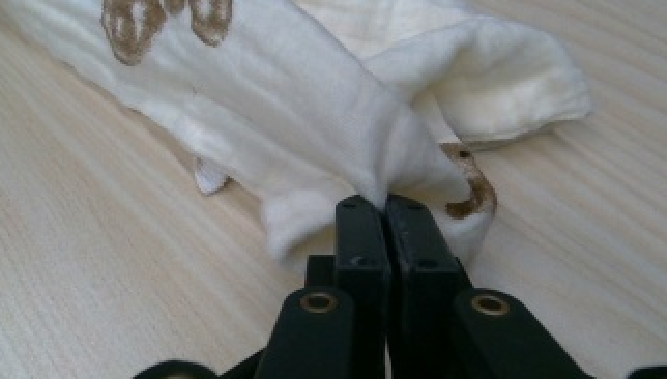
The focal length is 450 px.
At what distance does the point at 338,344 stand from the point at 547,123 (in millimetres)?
121

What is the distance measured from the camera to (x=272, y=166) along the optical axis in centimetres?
11.5

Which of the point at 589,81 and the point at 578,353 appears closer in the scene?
the point at 578,353

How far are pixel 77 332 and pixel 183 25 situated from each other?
8.7cm

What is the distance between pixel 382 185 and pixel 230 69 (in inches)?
1.72

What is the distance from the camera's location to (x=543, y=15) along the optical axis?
18.0cm

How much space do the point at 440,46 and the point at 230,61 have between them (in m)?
0.049

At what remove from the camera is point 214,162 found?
121 millimetres

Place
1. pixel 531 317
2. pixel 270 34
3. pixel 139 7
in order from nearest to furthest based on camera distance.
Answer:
1. pixel 531 317
2. pixel 270 34
3. pixel 139 7

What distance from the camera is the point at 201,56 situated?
0.109 metres

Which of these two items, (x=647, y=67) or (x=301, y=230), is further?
(x=647, y=67)

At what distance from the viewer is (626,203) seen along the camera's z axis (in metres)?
0.141

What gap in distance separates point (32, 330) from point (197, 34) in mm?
93

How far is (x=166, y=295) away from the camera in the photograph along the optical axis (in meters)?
0.127

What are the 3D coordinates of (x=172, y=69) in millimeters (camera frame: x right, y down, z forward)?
(-43, -32, 122)

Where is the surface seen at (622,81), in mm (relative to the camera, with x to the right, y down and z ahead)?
(106, -39, 164)

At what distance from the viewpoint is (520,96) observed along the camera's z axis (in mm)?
133

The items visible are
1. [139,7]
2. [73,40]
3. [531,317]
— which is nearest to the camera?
[531,317]

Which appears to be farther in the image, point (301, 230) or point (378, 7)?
point (378, 7)

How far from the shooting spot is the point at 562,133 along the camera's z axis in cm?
15.4

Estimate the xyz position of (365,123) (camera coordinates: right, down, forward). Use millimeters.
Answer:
(7, -14, 94)

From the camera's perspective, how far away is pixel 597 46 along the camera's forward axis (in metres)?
0.172

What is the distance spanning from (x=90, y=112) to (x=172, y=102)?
0.047 meters
